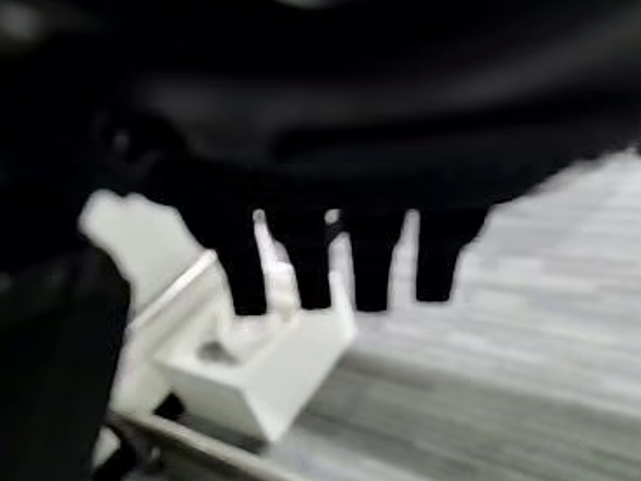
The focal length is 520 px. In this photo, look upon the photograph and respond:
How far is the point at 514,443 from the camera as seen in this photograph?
61.4cm

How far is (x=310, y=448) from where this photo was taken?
72.2cm

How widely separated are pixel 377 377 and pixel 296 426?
0.464ft

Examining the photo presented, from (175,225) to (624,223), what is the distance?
2.333 feet

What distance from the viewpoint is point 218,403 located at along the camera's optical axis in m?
0.732

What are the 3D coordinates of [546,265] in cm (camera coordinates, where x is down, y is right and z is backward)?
(4.0, 37.3, -84.6)

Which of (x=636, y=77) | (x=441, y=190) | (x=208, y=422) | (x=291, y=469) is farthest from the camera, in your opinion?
(x=208, y=422)

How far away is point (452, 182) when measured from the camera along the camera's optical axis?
6.6cm

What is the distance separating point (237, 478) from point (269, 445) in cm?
6.3

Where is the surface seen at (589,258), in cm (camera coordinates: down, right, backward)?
(2.8, 43.4, -82.3)

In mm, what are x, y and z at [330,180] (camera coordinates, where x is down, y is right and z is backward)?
(-7, 2, -68)

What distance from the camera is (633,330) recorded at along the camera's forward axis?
0.686m

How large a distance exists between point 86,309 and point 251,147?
0.113ft

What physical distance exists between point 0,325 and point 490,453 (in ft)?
2.147

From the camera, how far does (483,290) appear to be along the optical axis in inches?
33.63

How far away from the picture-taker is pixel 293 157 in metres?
0.064

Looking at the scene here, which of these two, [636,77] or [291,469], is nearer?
[636,77]

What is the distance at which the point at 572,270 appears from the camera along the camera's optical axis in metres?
0.815

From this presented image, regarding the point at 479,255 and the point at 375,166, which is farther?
the point at 479,255

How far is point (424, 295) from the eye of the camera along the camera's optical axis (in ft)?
0.383

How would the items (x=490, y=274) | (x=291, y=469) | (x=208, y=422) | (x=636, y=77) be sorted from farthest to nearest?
(x=490, y=274), (x=208, y=422), (x=291, y=469), (x=636, y=77)

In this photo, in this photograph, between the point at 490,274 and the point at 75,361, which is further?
the point at 490,274

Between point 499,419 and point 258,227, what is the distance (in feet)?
2.145
